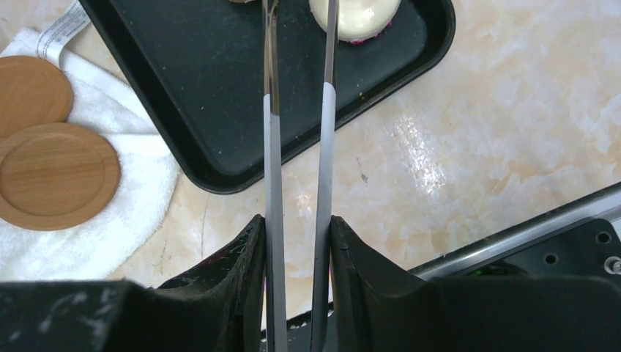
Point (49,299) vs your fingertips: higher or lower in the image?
lower
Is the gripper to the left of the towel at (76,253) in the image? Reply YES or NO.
NO
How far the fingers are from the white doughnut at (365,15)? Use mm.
156 millimeters
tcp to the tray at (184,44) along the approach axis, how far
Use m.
0.188 meters
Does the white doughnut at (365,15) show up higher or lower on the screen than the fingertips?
higher
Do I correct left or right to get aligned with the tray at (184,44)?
left
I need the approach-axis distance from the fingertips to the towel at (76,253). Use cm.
4.1 centimeters
